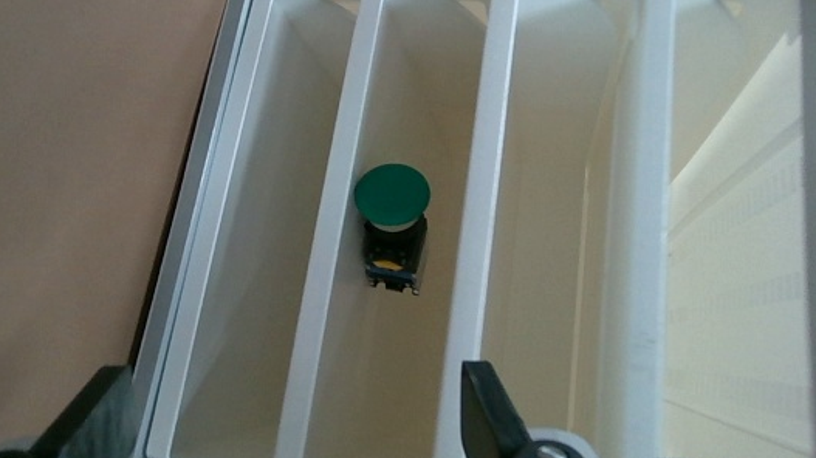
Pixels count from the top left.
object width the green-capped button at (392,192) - 4 centimeters
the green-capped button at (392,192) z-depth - 30 centimeters
